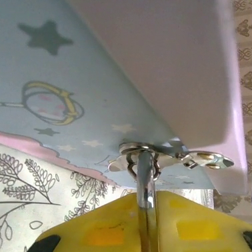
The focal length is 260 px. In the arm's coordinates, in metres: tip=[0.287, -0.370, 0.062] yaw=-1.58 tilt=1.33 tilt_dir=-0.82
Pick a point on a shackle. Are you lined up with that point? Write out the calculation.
Shackle: pixel (144, 175)
Going straight down, the gripper lands at: (50, 202)
Gap right in the image ~ -0.016 m, ignoring height (the point only appears right of the landing spot because of the viewpoint)
Gap up in the image ~ 0.010 m
Image right, in the arm's axes = (cos(yaw), sin(yaw)) = (cos(-1.58), sin(-1.58)) = (-0.009, -1.000)
Image up, in the arm's axes = (-sin(yaw), cos(yaw)) = (1.000, -0.009)
Move = gap right * image right + gap up * image up = -0.016 * (-0.009, -1.000) + 0.010 * (1.000, -0.009) = (0.010, 0.016) m
Goal = tip + move = (0.287, -0.370) + (0.010, 0.016) = (0.297, -0.354) m
Distance to move = sqrt(0.010**2 + 0.016**2) = 0.019 m
Lined up (within 0.02 m)? 0.019 < 0.02, so yes
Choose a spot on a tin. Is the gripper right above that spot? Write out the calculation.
Tin: pixel (131, 29)
Going straight down, the gripper lands at: (50, 202)
Gap right in the image ~ -0.057 m, ignoring height (the point only appears right of the landing spot because of the viewpoint)
Gap up in the image ~ 0.033 m
Image right, in the arm's axes = (cos(yaw), sin(yaw)) = (cos(-1.58), sin(-1.58)) = (-0.009, -1.000)
Image up, in the arm's axes = (-sin(yaw), cos(yaw)) = (1.000, -0.009)
Move = gap right * image right + gap up * image up = -0.057 * (-0.009, -1.000) + 0.033 * (1.000, -0.009) = (0.034, 0.057) m
Goal = tip + move = (0.287, -0.370) + (0.034, 0.057) = (0.321, -0.313) m
Distance to move = sqrt(0.034**2 + 0.057**2) = 0.066 m
Lined up (within 0.02 m)? 0.066 >= 0.02, so no
